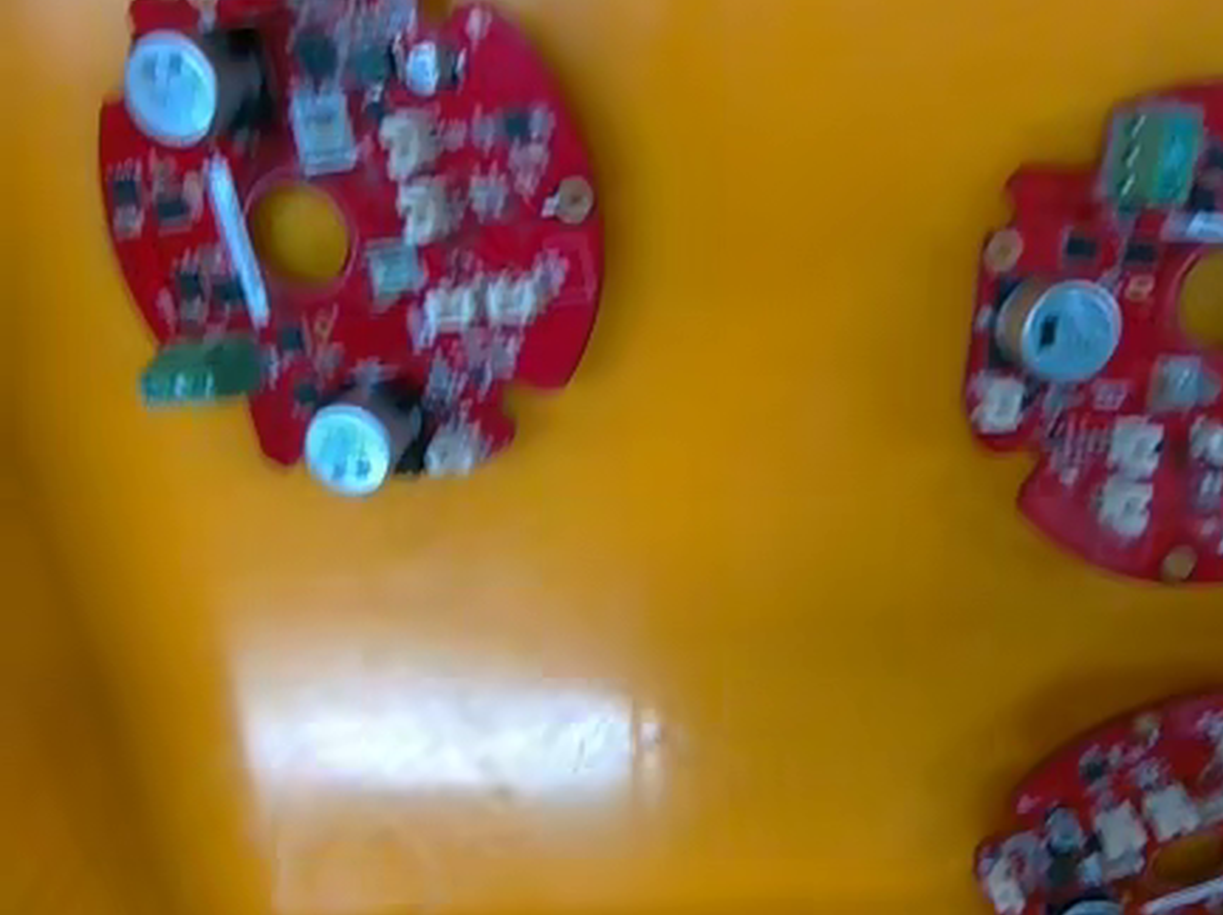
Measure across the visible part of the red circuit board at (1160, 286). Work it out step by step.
True span: about 8.8 cm
Endpoints: (1160, 91), (1160, 577)
Apparent span = 577 - 91 = 486 px
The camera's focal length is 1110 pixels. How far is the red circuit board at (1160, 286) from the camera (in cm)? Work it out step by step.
Distance = focal length * true span / apparent span = 1110 * 8.8 / 486 = 20.1 cm
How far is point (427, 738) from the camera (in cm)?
24.6
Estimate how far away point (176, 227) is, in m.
0.196
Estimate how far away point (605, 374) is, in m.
0.211
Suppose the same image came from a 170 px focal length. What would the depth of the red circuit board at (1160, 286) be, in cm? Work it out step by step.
Distance = focal length * true span / apparent span = 170 * 8.8 / 486 = 3.1 cm
